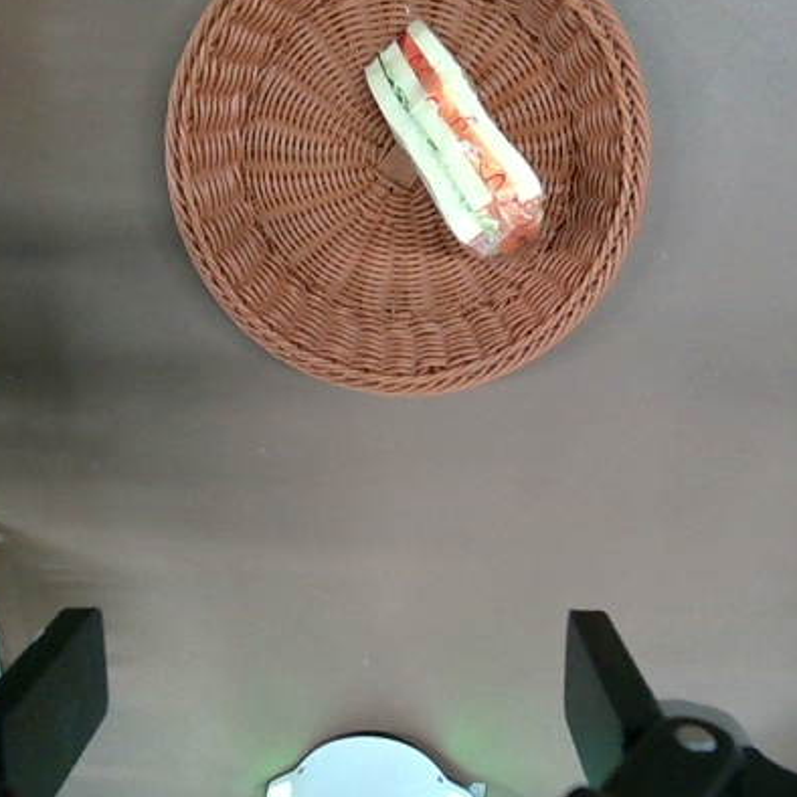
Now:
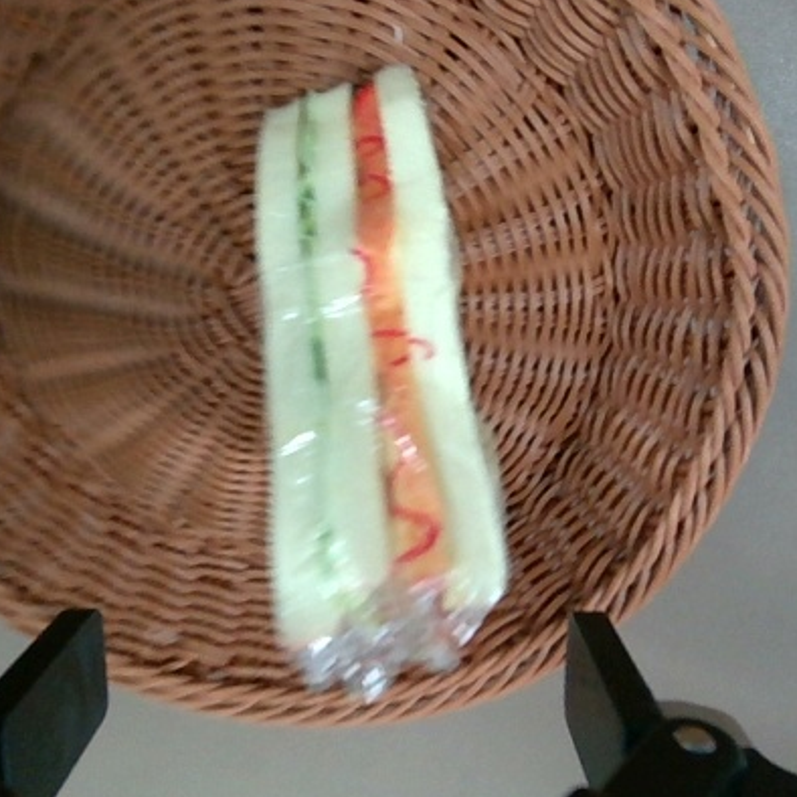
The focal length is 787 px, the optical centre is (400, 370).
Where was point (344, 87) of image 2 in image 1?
[394, 42]
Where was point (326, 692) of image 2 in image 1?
[503, 351]
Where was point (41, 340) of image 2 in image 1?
[293, 238]
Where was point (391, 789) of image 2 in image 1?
[572, 443]
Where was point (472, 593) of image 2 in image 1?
[529, 192]
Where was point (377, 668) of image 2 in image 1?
[502, 240]
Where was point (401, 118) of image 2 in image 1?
[424, 40]
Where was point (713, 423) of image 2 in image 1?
[622, 112]
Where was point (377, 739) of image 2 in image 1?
[550, 411]
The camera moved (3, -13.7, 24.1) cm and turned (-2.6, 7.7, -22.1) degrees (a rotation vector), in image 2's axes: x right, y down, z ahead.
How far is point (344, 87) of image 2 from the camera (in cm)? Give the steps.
Match in image 1: (394, 42)
Lens distortion: small
Corrected for the turn = (394, 42) rotated by (2.6, -7.7, 22.1) degrees = (423, 2)
Shift in y = 2 - 87 = -85 px
Pixels from centre = 2 - 370 = -368 px
Depth = (focal length * move down - pixels from centre * move ahead) / shift = (787 * (-13.7) - (-368) * 24.1) / (-85) = (-10781.9 - (-8868.8)) / (-85) = -1913.1 / (-85) = 22.5 cm
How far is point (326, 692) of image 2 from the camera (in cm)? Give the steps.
Match in image 1: (503, 351)
Lens distortion: small
Corrected for the turn = (503, 351) rotated by (2.6, -7.7, 22.1) degrees = (406, 336)
Shift in y = 336 - 692 = -356 px
Pixels from centre = 336 - 370 = -34 px
Depth = (focal length * move down - pixels from centre * move ahead) / shift = (787 * (-13.7) - (-34) * 24.1) / (-356) = (-10781.9 - (-819.4)) / (-356) = -9962.5 / (-356) = 28.0 cm
